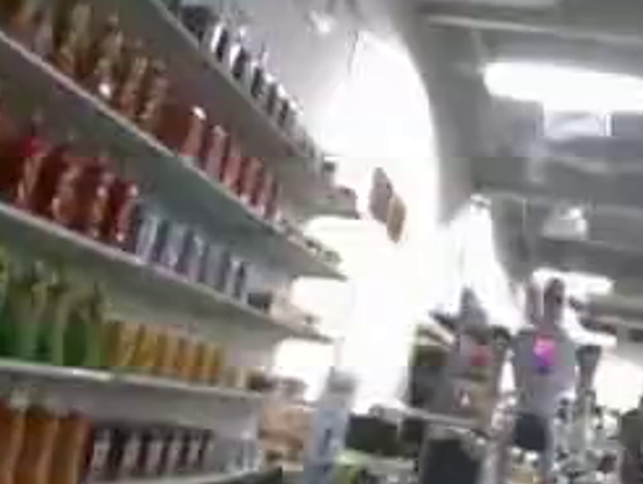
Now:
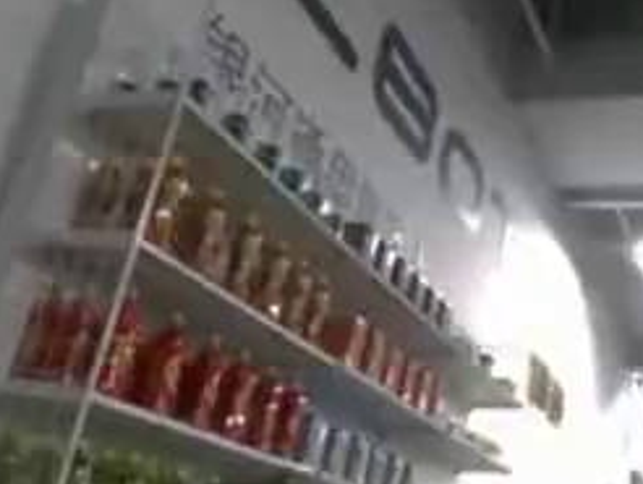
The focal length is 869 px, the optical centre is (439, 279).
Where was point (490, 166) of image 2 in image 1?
out of view
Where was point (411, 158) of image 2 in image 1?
out of view
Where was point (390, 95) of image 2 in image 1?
out of view
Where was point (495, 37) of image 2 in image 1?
out of view
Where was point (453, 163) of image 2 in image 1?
out of view
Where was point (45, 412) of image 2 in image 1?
out of view
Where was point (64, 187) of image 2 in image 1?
out of view
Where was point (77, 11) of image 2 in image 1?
out of view
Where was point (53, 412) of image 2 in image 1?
out of view
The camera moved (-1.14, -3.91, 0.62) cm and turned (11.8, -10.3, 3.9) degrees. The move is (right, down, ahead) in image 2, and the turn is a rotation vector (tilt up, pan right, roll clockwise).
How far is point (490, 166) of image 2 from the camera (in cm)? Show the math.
Same point in image 1: out of view, so can't triangulate
Depth ~ 463.1 cm
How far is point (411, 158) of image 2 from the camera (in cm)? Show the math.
Same point in image 1: out of view, so can't triangulate
Depth ~ 369.4 cm
